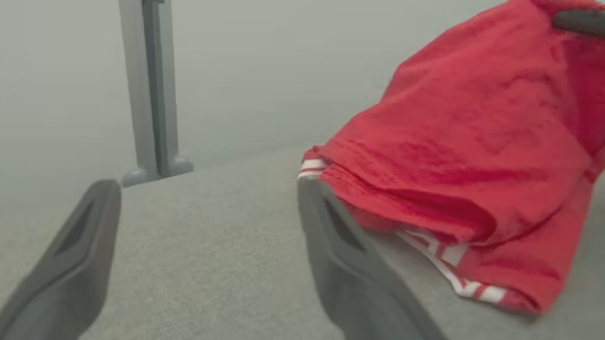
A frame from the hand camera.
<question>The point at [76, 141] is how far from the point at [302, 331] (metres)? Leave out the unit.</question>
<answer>0.453</answer>
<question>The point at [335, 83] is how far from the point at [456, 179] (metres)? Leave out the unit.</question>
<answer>0.498</answer>
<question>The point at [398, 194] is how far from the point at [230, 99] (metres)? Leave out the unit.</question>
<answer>0.433</answer>
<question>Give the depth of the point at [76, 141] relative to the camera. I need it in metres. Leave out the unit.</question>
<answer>0.539</answer>
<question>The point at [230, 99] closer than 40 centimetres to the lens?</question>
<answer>No.</answer>
